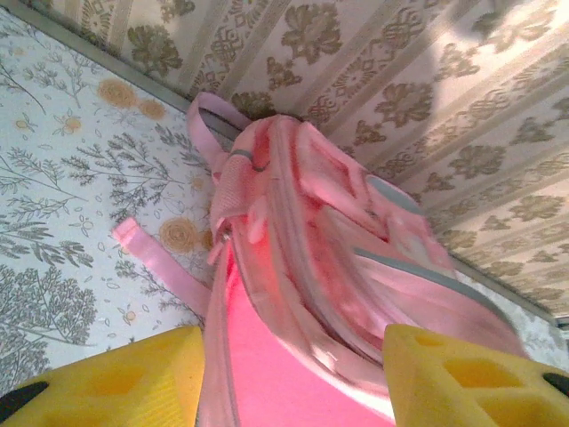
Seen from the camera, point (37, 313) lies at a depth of 28 cm.
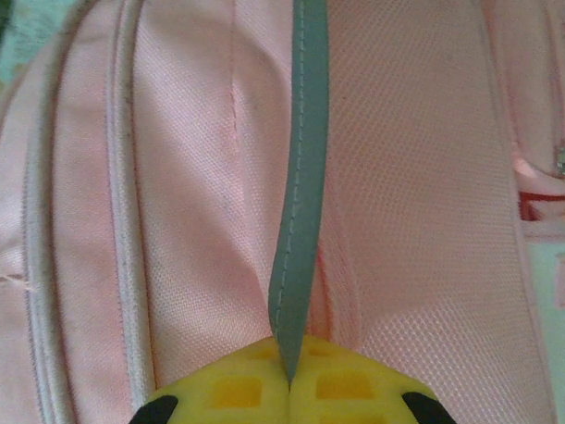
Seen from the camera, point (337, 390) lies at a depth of 7 cm.
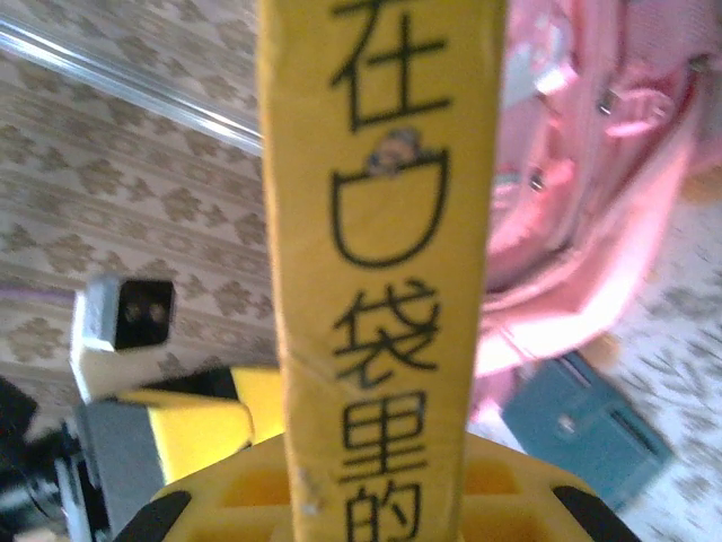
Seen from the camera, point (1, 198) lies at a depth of 67 cm.
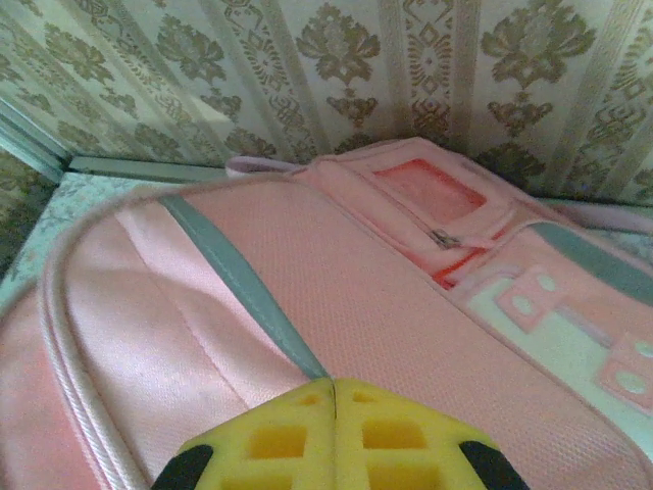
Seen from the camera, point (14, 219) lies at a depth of 58 cm.
